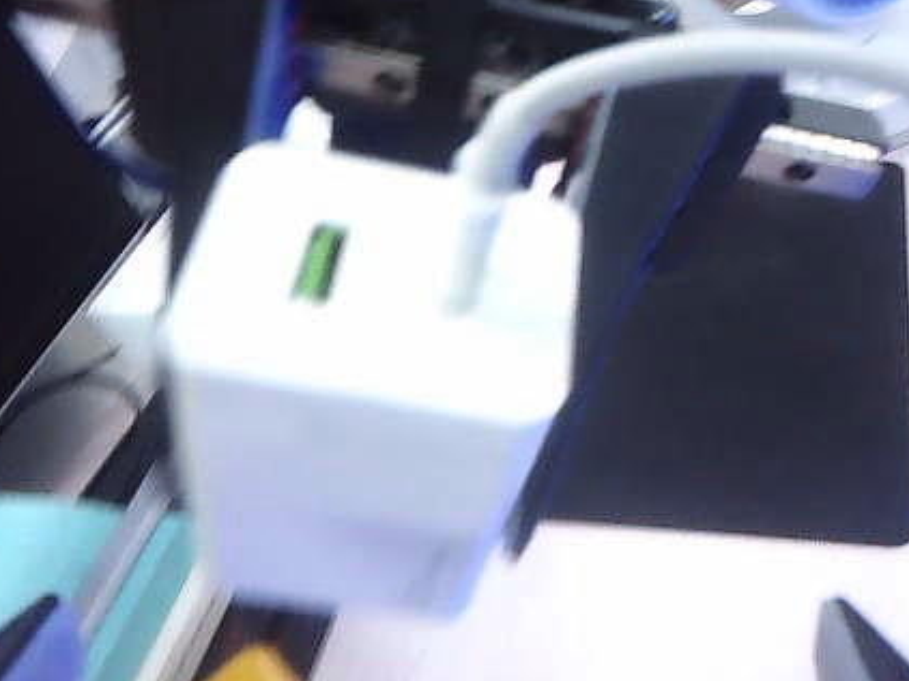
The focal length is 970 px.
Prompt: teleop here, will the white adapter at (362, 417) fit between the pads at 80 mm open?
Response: yes

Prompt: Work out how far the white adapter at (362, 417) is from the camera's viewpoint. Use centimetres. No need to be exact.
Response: Roughly 11 cm.

